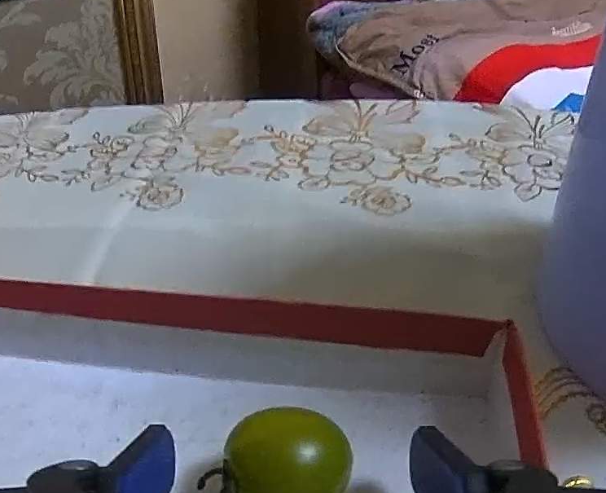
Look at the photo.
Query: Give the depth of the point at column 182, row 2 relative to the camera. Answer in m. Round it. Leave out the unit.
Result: 0.95
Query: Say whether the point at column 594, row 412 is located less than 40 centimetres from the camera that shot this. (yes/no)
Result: yes
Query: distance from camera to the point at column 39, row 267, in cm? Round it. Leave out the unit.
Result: 28
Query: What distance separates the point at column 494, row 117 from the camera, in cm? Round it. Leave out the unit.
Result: 42
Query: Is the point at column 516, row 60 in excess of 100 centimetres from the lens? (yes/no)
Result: no
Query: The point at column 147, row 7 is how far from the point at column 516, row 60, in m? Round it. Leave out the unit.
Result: 0.56
